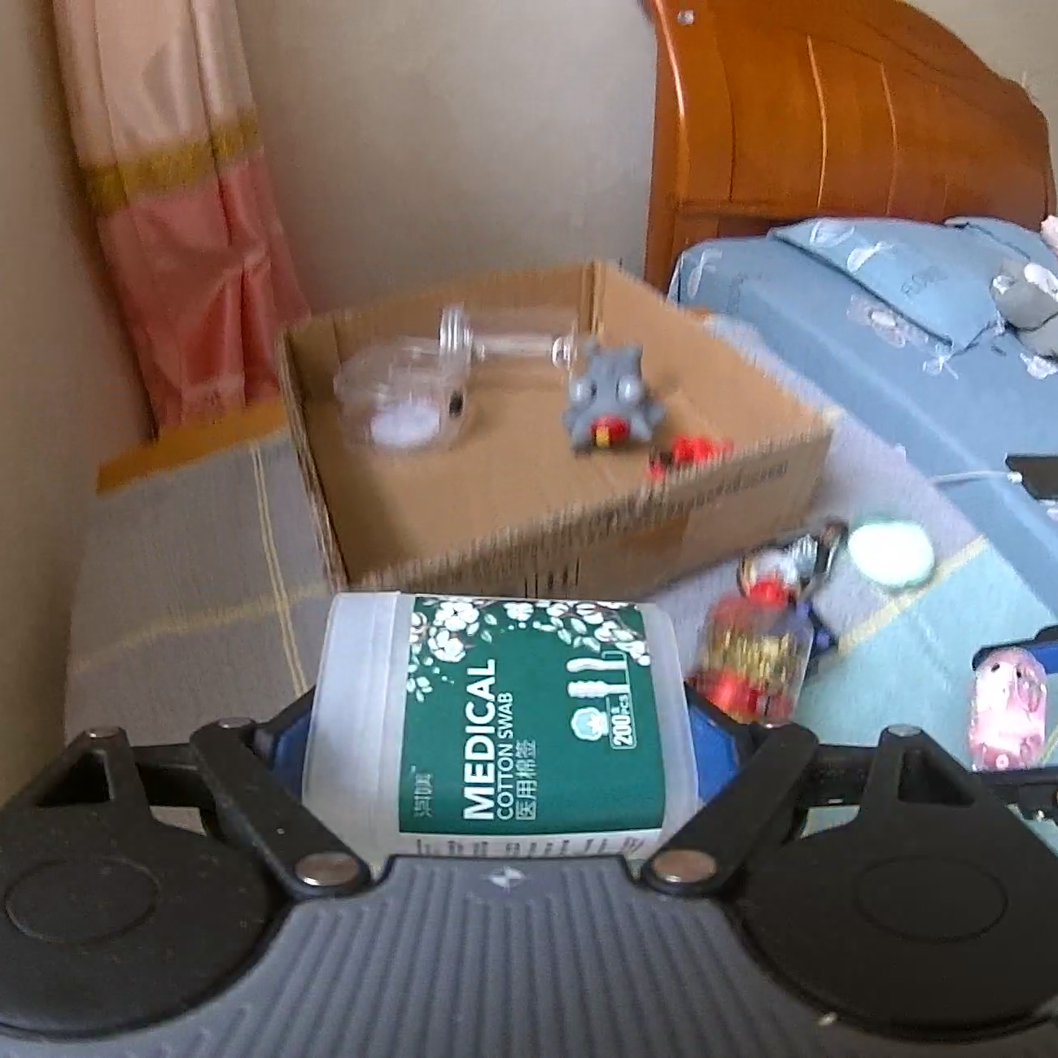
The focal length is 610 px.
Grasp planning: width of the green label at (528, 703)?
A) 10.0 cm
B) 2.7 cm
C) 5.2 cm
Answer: C
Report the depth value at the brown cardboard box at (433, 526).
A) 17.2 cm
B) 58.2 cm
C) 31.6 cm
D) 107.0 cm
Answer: C
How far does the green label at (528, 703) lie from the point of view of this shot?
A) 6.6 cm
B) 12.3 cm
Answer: B
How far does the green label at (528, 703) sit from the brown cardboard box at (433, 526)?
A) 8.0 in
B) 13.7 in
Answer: A
